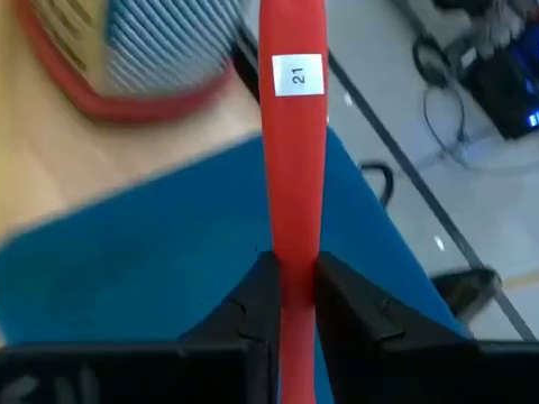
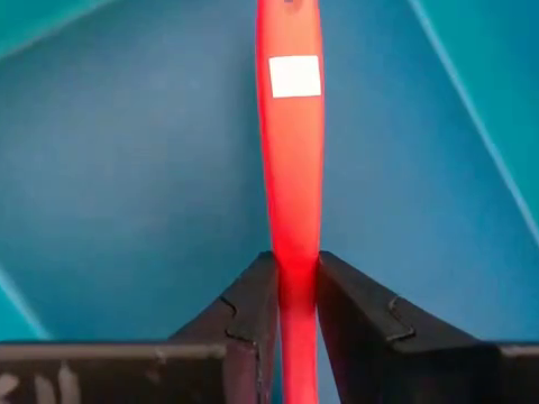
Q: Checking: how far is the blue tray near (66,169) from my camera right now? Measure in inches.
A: 4.4 in.
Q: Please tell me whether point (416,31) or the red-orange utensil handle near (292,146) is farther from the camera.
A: Point (416,31).
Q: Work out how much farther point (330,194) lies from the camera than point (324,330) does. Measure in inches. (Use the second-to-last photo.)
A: 5.5 in.
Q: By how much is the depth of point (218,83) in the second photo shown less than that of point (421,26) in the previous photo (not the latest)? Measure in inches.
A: 77.2 in.
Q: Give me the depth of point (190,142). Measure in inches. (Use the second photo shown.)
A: 4.8 in.
